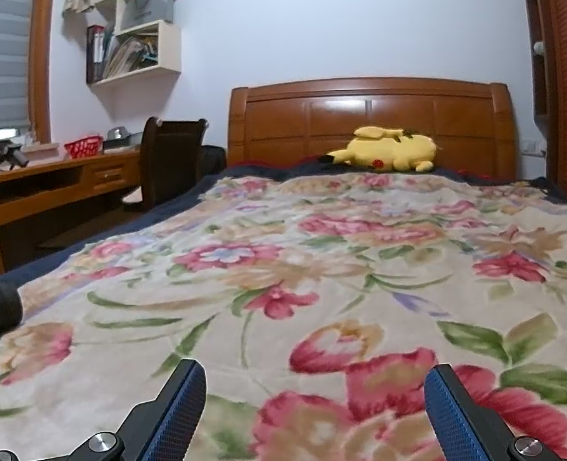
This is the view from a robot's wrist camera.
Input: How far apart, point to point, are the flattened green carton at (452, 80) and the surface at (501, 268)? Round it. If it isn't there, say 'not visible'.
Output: not visible
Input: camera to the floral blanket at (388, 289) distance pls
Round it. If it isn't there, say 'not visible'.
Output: Roughly 54 cm.
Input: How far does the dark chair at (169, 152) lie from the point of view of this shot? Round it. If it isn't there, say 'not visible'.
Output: Roughly 147 cm.
